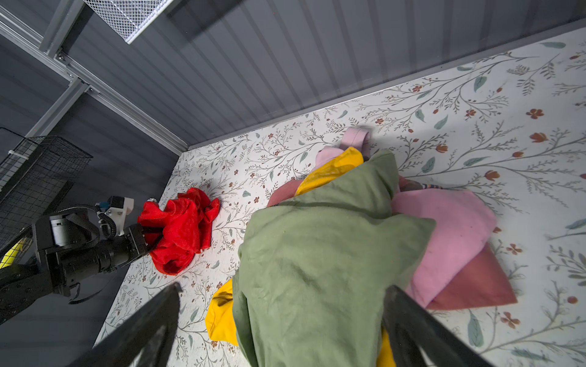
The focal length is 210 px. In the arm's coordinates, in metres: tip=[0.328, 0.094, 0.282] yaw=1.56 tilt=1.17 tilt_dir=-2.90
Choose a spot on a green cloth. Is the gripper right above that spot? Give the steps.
Green cloth: pixel (326, 249)
Going straight down, the gripper lands at: (355, 317)
Error right in the image ≈ -0.017 m
Error up in the image ≈ 0.060 m
Image right, in the arm's axes = (cos(yaw), sin(yaw)) = (cos(1.56), sin(1.56)) = (0.011, 1.000)
Image up, in the arm's axes = (-sin(yaw), cos(yaw)) = (-1.000, 0.011)
Move = error right × image right + error up × image up = -0.017 × (0.011, 1.000) + 0.060 × (-1.000, 0.011) = (-0.060, -0.016) m
New position = tip + move = (0.328, 0.094) + (-0.060, -0.016) = (0.268, 0.078) m
Distance to move = √((-0.060)² + (-0.016)²) = 0.062 m
Lined up (within 0.02 m)? 0.062 ≥ 0.02, so no
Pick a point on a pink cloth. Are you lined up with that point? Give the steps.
Pink cloth: pixel (467, 220)
Going straight down, the gripper lands at: (355, 317)
Error right in the image ≈ 0.133 m
Error up in the image ≈ 0.090 m
Image right, in the arm's axes = (cos(yaw), sin(yaw)) = (cos(1.56), sin(1.56)) = (0.011, 1.000)
Image up, in the arm's axes = (-sin(yaw), cos(yaw)) = (-1.000, 0.011)
Move = error right × image right + error up × image up = 0.133 × (0.011, 1.000) + 0.090 × (-1.000, 0.011) = (-0.089, 0.134) m
New position = tip + move = (0.328, 0.094) + (-0.089, 0.134) = (0.239, 0.228) m
Distance to move = √((-0.089)² + 0.134²) = 0.161 m
Lined up (within 0.02 m)? 0.161 ≥ 0.02, so no
